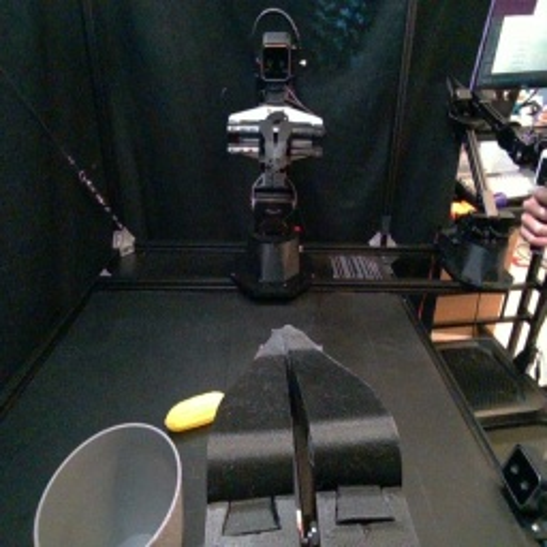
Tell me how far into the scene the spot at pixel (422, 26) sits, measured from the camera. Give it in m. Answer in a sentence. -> Measured from the camera, the spot at pixel (422, 26) is 0.906 m away.
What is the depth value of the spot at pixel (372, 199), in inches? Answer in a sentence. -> Looking through the camera, the spot at pixel (372, 199) is about 41.1 in away.
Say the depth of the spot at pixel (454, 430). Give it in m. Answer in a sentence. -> The estimated depth of the spot at pixel (454, 430) from the camera is 0.535 m.
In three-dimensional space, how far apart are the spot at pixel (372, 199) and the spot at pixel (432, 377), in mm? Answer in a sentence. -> The real-world distance between the spot at pixel (372, 199) and the spot at pixel (432, 377) is approximately 526 mm.
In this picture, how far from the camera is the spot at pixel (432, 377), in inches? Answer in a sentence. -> Measured from the camera, the spot at pixel (432, 377) is 24.6 in away.
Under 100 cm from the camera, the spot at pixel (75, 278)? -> Yes.
